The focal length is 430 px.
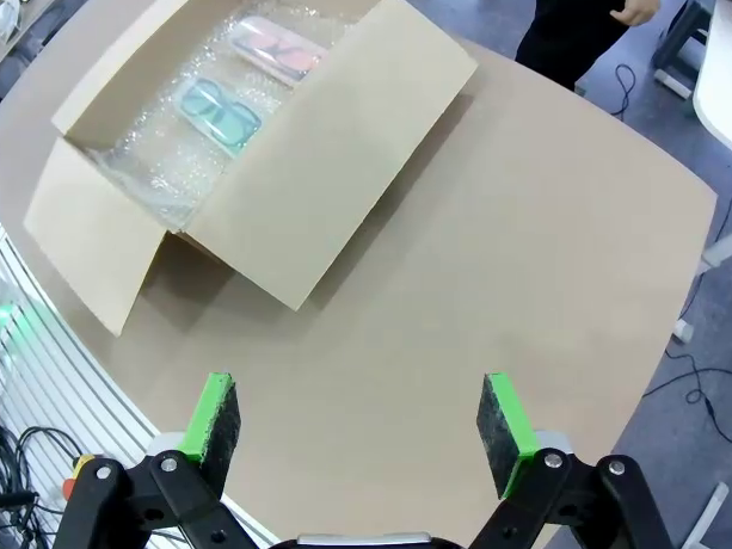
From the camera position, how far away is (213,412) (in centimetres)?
11.1

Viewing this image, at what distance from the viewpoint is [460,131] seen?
1.498ft

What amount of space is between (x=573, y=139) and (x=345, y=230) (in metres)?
0.284

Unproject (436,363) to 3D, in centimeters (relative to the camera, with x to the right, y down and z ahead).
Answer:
(6.7, 8.4, 39.8)

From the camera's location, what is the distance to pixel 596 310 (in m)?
0.389

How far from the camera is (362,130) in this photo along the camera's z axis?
1.319ft

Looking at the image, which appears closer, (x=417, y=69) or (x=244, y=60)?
(x=417, y=69)

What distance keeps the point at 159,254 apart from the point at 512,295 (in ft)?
1.293

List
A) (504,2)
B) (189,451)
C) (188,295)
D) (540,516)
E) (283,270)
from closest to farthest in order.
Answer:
(540,516)
(189,451)
(283,270)
(188,295)
(504,2)

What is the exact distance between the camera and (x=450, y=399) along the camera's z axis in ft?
1.273

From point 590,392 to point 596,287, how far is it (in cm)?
10.6

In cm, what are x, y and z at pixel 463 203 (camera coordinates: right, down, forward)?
(10.1, -7.4, 43.5)

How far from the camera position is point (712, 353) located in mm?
1136

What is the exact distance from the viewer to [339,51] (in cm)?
39.5

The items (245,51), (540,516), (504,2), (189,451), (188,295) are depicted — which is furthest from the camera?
(504,2)

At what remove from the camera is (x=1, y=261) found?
689 mm

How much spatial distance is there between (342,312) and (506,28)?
5.528 feet

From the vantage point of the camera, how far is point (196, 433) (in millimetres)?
102

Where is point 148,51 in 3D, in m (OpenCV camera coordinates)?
(-0.281, -0.289, 0.457)

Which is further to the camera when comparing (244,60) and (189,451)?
(244,60)

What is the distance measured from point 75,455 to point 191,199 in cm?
50.0

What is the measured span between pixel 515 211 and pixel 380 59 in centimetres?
21.1
